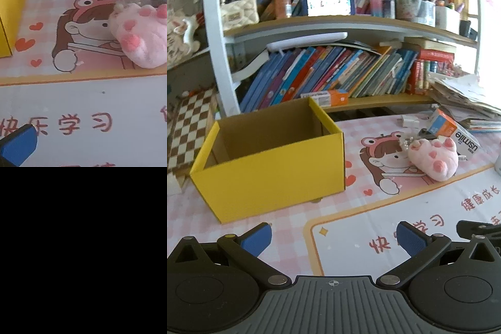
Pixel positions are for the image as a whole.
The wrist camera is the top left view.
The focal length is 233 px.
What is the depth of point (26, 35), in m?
0.371
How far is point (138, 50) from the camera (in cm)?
27.9
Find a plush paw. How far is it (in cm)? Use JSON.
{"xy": [146, 35], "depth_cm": 28.0}
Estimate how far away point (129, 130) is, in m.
0.257
